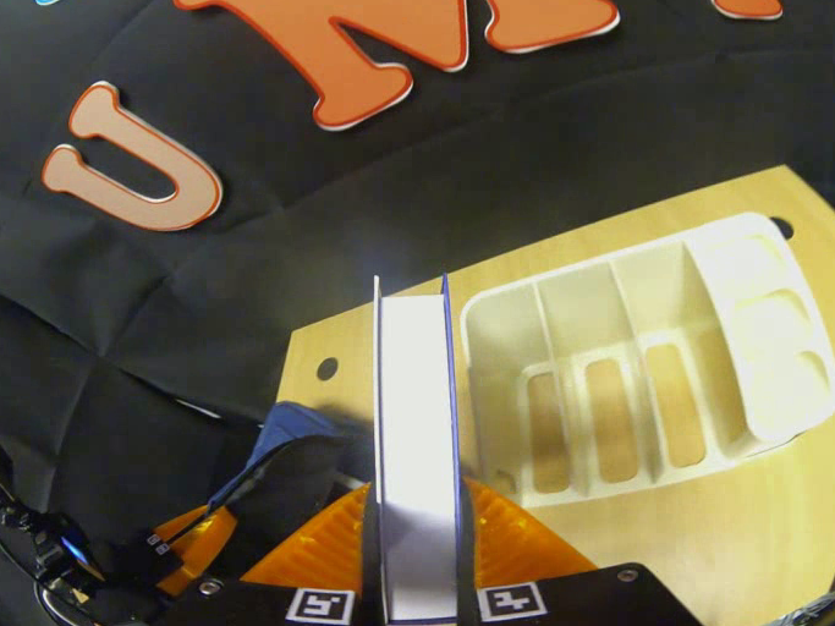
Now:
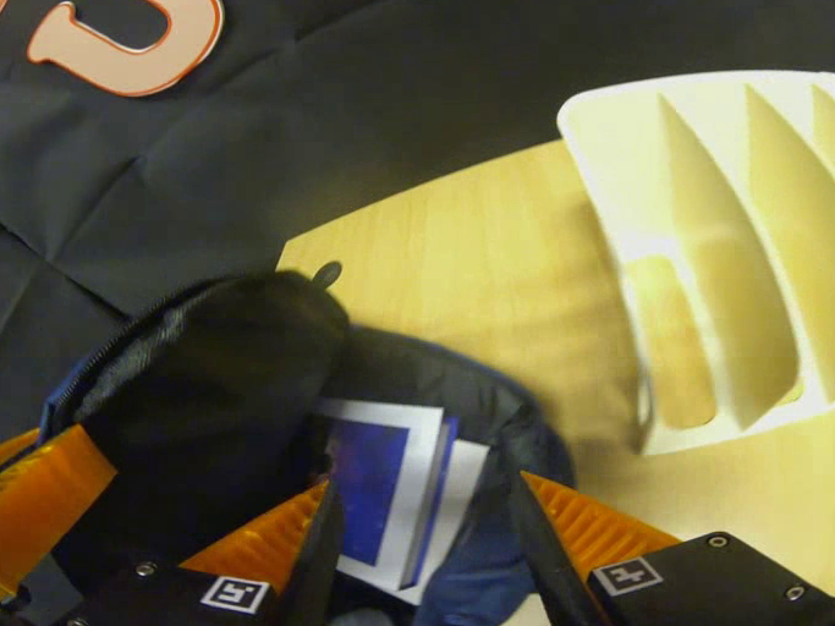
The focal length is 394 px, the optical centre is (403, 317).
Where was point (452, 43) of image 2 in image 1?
[403, 205]
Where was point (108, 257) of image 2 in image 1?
[149, 350]
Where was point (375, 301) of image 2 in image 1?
[365, 395]
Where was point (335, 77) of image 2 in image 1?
[317, 231]
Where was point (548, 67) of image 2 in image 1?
[481, 212]
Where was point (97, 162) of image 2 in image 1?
[130, 279]
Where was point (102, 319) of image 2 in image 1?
[154, 401]
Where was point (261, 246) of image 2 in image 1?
[272, 340]
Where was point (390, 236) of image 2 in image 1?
[372, 341]
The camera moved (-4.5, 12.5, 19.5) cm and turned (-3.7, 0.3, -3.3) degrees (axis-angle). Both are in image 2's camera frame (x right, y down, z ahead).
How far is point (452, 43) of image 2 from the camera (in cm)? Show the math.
In image 1: (403, 205)
Lens distortion: too large to triangulate
Depth by eye ~ 32.7 cm
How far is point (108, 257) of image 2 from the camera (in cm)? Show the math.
In image 1: (149, 350)
Lens distortion: too large to triangulate
Depth by eye ~ 55.5 cm
